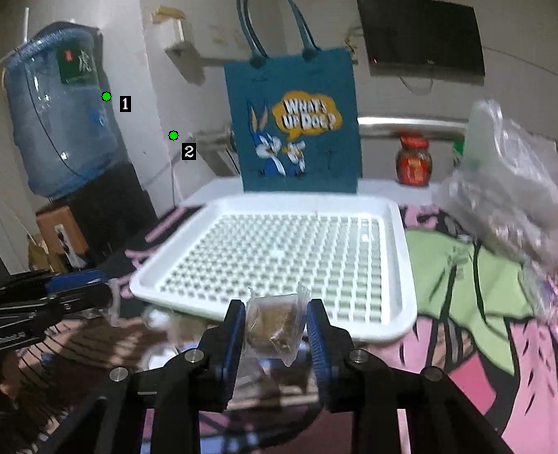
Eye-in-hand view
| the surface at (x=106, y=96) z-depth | 52.5 centimetres |
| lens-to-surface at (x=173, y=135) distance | 58.8 centimetres |
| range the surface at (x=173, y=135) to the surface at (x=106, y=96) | 25.8 centimetres |
